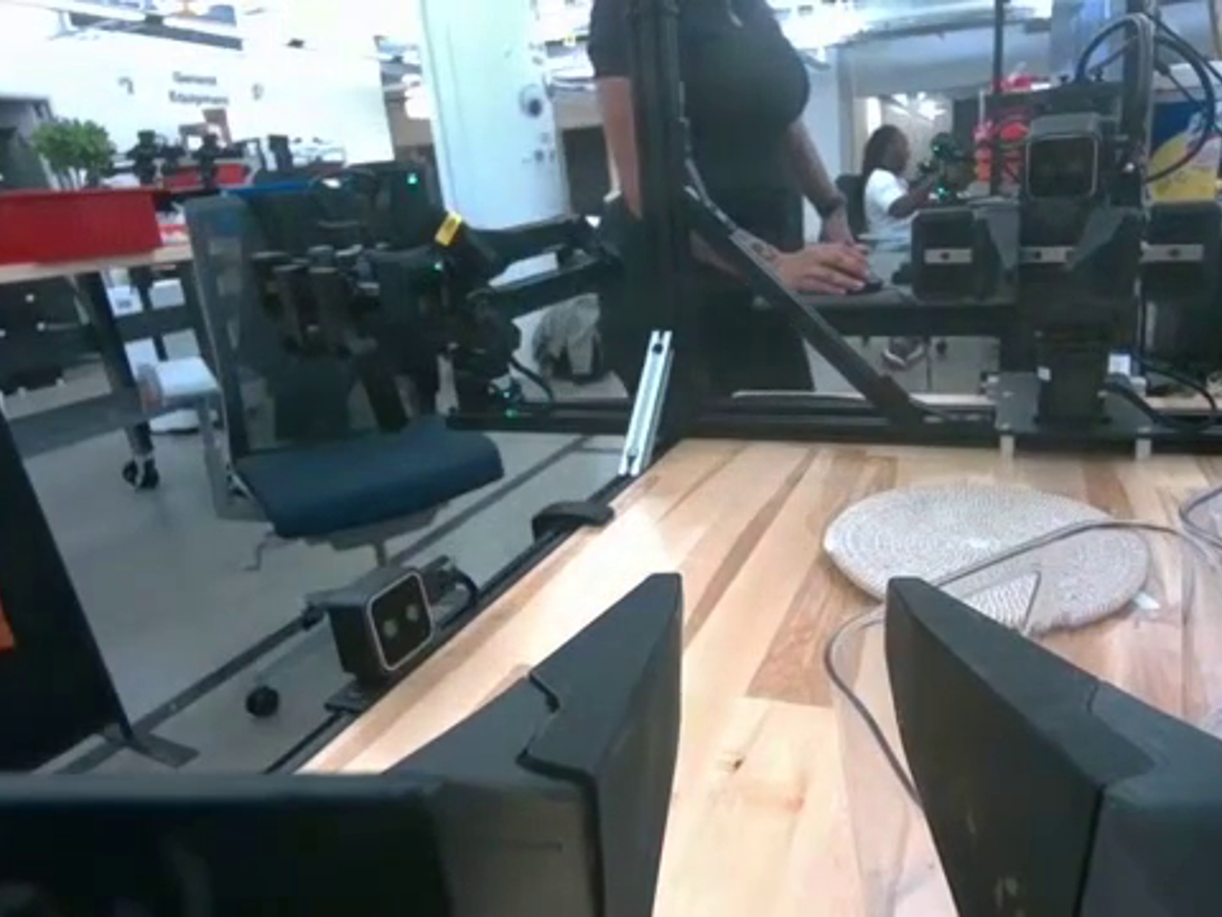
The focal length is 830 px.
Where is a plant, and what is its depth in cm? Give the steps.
Pixel: (75, 149)
Edge pixels: (52, 166), (103, 128)
Size in the image = sqrt((103 - 52)**2 + (166 - 128)**2) = 64 px
Actual size ~ 19.0 cm
Depth = focal length * actual size / size in the image = 830 * 19.0 / 64 = 246.4 cm
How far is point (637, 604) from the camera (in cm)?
9.5
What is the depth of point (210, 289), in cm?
175.8
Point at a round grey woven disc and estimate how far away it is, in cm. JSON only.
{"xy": [922, 531], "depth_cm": 56.3}
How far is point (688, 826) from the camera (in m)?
0.33
